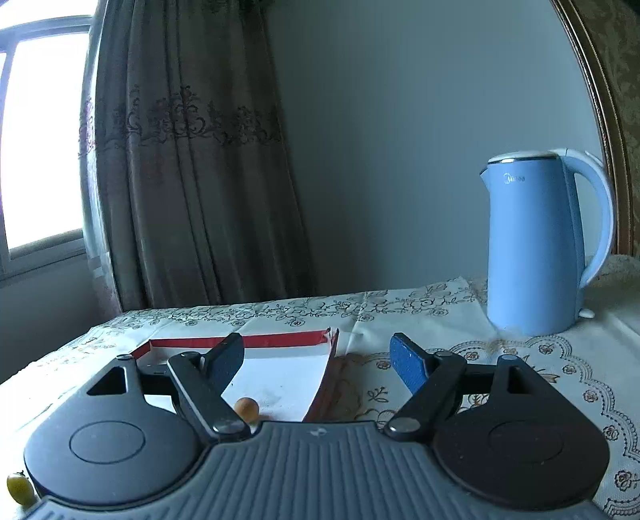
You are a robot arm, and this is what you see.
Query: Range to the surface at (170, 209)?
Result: 89.3 centimeters
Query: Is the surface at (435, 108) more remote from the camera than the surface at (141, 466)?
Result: yes
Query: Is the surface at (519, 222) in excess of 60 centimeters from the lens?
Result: no
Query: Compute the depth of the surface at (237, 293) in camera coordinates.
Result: 108.7 centimeters
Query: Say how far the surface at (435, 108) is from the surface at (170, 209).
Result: 101.2 centimeters
